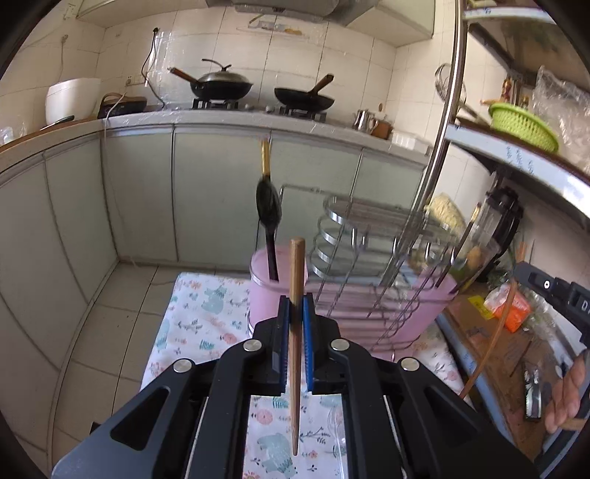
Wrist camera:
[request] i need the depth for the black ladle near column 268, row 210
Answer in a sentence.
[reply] The distance from the camera to the black ladle near column 268, row 210 is 21.6 cm.
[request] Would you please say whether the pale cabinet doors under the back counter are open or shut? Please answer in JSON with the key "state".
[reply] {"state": "shut"}
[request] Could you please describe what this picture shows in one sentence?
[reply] A black gripper holds an upright wooden stick in front of a pink and metal dish rack on a floral cloth, in a tiled kitchen with a curved counter, pans on a stove and cluttered shelves on the right.
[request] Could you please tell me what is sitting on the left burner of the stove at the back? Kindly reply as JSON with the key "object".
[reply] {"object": "black pan with a lid"}
